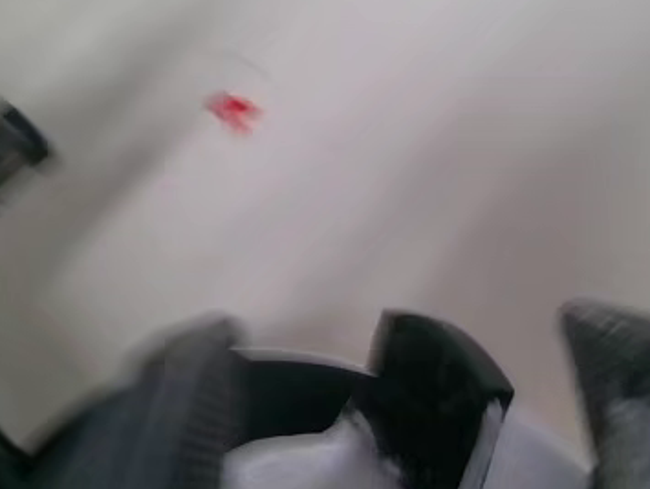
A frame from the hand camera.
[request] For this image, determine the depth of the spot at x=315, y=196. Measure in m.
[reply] 0.192
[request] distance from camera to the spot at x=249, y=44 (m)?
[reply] 0.221
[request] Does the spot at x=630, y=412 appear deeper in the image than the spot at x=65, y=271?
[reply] no
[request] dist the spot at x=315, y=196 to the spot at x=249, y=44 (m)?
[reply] 0.060
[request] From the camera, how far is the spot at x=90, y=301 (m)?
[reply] 0.194
